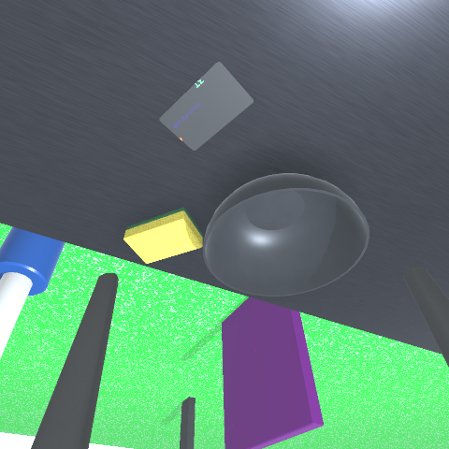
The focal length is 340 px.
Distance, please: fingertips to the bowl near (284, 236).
14.5 inches.
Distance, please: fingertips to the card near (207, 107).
10.6 inches.
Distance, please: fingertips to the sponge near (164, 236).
13.4 inches.
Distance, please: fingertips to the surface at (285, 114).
10.9 inches.
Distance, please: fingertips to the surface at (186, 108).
10.7 inches.
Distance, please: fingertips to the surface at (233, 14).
10.3 inches.
